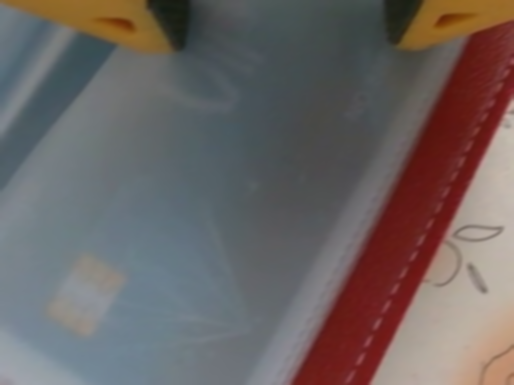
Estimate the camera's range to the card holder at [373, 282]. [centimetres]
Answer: 9 centimeters
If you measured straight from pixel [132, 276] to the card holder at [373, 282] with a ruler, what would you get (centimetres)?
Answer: 4 centimeters
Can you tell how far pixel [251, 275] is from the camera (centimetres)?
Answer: 9 centimeters
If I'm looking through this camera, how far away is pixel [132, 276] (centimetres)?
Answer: 9 centimeters
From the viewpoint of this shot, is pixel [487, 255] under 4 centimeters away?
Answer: no
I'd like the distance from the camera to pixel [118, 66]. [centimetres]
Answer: 10 centimeters
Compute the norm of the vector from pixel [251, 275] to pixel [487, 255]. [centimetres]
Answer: 4 centimeters
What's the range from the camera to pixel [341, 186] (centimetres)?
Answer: 9 centimeters
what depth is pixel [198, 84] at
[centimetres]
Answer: 10 centimeters
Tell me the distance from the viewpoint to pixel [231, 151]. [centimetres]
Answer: 9 centimeters
